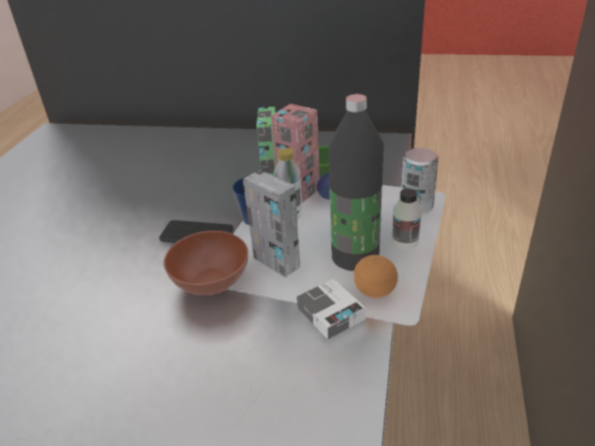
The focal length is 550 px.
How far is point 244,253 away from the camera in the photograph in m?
0.982

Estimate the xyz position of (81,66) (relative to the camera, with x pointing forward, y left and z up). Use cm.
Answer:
(153.2, 62.0, 45.0)

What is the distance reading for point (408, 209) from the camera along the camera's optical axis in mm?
988

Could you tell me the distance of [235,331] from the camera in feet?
2.908

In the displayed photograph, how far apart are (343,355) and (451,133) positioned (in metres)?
2.113

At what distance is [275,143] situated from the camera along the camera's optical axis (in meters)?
1.139

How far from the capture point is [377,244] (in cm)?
98.1

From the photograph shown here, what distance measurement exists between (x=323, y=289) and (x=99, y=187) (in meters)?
0.675

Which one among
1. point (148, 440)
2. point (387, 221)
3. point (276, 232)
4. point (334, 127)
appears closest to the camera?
point (148, 440)

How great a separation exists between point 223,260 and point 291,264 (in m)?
0.133

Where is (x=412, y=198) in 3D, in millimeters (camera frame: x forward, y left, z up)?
(981, -201, 43)

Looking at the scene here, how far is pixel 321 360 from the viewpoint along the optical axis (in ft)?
2.722

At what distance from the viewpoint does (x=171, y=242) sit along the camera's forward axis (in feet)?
3.571

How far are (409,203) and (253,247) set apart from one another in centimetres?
29.3

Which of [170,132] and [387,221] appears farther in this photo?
[170,132]

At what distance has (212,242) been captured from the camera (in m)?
1.024
